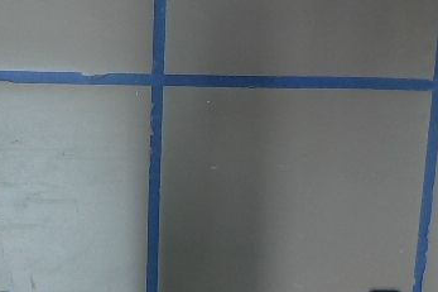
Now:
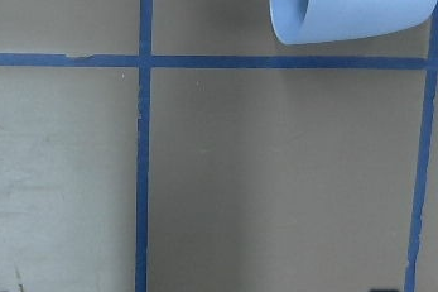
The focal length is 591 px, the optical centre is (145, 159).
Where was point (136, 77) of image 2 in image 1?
[149, 95]
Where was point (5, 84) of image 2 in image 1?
[24, 100]
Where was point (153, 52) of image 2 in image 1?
[165, 71]
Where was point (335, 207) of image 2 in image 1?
[342, 224]
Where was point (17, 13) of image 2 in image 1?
[36, 33]
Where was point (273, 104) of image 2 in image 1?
[282, 122]
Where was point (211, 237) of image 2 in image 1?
[220, 251]
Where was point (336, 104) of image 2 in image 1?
[344, 123]
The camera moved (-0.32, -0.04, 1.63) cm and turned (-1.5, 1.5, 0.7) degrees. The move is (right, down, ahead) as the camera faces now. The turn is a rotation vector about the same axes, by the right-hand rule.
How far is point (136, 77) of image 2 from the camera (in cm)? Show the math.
Match in image 1: (149, 95)
Lens distortion: small
Without the rotation = (149, 95) rotated by (1.5, -1.5, -0.7) degrees = (133, 79)
Disparity in x = 133 - 136 = -3 px, too small to triangulate
Depth by eye: about 47.7 cm
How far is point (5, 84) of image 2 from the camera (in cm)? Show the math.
Match in image 1: (24, 100)
Lens distortion: small
Without the rotation = (24, 100) rotated by (1.5, -1.5, -0.7) degrees = (7, 86)
Disparity in x = 7 - 5 = 2 px, too small to triangulate
Depth by eye: about 47.2 cm
